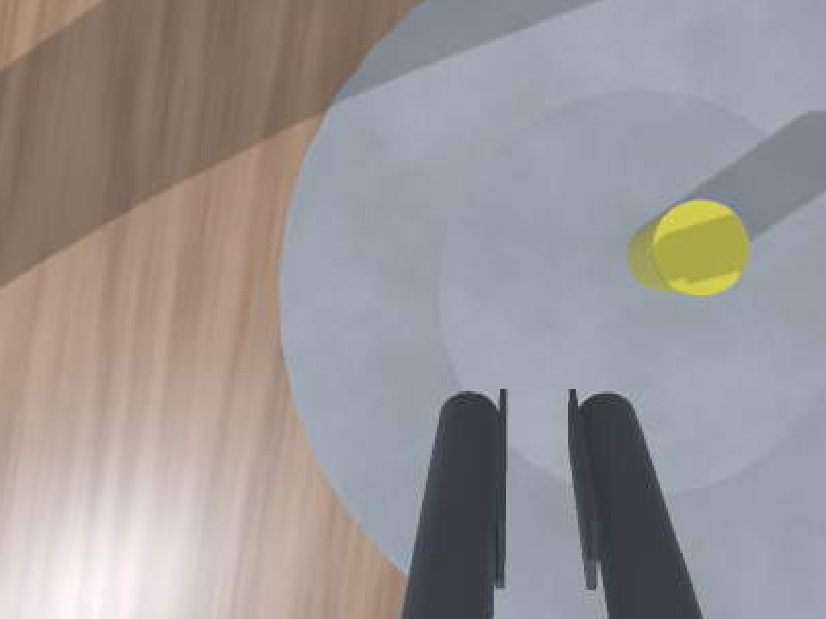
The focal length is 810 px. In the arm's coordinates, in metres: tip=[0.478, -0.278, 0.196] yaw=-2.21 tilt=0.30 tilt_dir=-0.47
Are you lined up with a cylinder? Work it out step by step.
Cylinder: pixel (691, 249)
Where the gripper would land: (544, 352)
Error right in the image: about 0.036 m
Error up in the image: about 0.032 m
Image right, in the arm's axes = (cos(yaw), sin(yaw)) = (cos(-2.21), sin(-2.21)) = (-0.597, -0.803)
Image up, in the arm's axes = (-sin(yaw), cos(yaw)) = (0.803, -0.597)
Move = error right * image right + error up * image up = 0.036 * (-0.597, -0.803) + 0.032 * (0.803, -0.597) = (0.004, -0.048) m
Target = tip + move = (0.478, -0.278) + (0.004, -0.048) = (0.482, -0.326) m
Distance to move = sqrt(0.004^2 + (-0.048)^2) = 0.048 m
Lined up (within 0.02 m)? 0.048 >= 0.02, so no
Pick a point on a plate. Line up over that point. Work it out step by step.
Plate: pixel (535, 294)
Where the gripper would land: (544, 352)
Error right in the image: about -0.003 m
Error up in the image: about 0.019 m
Image right, in the arm's axes = (cos(yaw), sin(yaw)) = (cos(-2.21), sin(-2.21)) = (-0.597, -0.803)
Image up, in the arm's axes = (-sin(yaw), cos(yaw)) = (0.803, -0.597)
Move = error right * image right + error up * image up = -0.003 * (-0.597, -0.803) + 0.019 * (0.803, -0.597) = (0.017, -0.009) m
Target = tip + move = (0.478, -0.278) + (0.017, -0.009) = (0.495, -0.287) m
Distance to move = sqrt(0.017^2 + (-0.009)^2) = 0.019 m
Already lined up (within 0.02 m)? 0.019 < 0.02, so yes
